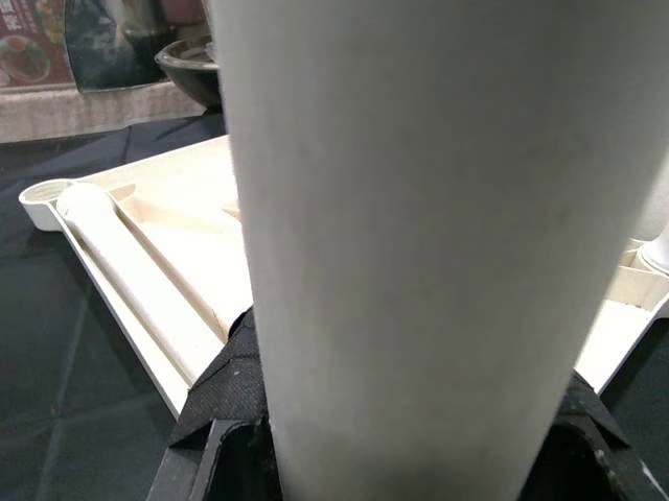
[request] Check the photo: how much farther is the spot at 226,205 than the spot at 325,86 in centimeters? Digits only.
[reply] 32.8
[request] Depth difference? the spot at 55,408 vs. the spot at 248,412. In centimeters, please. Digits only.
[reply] 16.1
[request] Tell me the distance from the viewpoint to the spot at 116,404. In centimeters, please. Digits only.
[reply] 22.2
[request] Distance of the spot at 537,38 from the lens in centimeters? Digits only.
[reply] 3.8
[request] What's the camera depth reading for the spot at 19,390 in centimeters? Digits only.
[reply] 23.2
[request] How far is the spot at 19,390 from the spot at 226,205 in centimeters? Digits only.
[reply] 19.7
